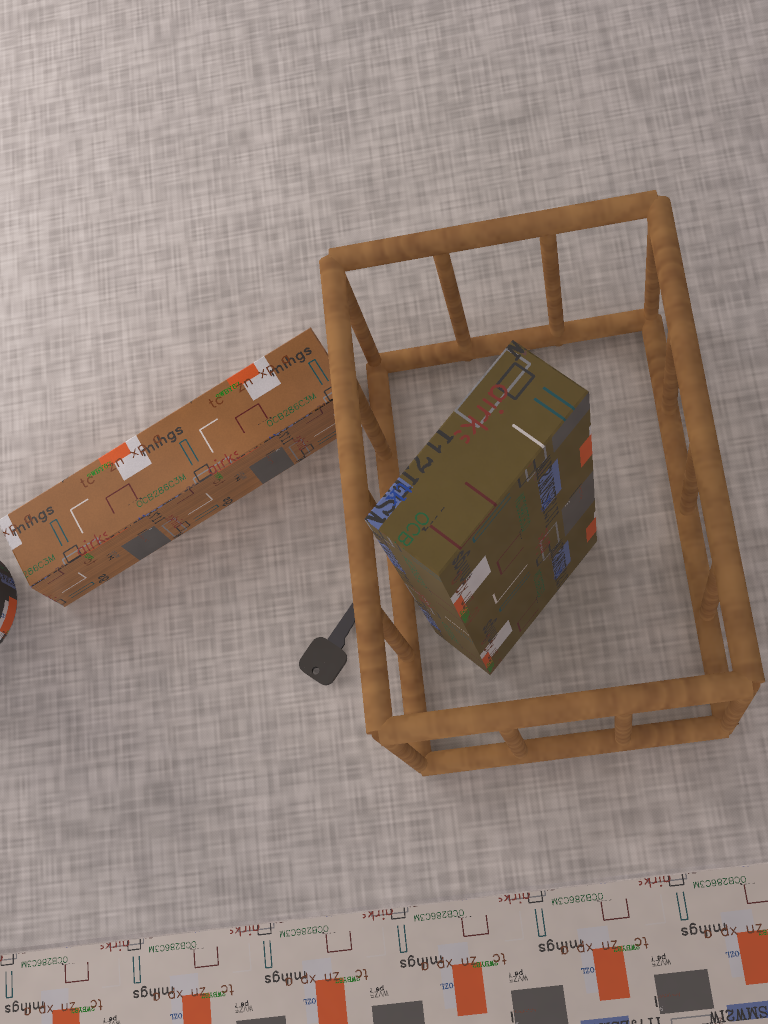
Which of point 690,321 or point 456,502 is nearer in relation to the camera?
point 456,502

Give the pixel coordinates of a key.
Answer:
[328, 652]

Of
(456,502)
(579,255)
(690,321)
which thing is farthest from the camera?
(579,255)

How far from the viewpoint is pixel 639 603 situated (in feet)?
2.169

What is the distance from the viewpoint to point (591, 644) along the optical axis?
0.659m

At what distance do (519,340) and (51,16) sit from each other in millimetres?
383

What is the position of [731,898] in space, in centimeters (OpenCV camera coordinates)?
(38.3, 42.6, 145.0)

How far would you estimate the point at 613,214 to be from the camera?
0.582 m

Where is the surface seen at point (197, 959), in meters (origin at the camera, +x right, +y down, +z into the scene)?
(-0.216, 0.519, 1.527)

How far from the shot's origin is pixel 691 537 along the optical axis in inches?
25.70

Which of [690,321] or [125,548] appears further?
[125,548]

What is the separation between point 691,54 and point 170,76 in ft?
1.018

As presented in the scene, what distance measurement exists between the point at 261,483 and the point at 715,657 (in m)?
0.254

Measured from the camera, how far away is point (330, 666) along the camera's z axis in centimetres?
67.5

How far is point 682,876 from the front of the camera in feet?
4.807

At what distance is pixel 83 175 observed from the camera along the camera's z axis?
793 mm

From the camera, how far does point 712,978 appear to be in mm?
1430

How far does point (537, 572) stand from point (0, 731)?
11.93 inches
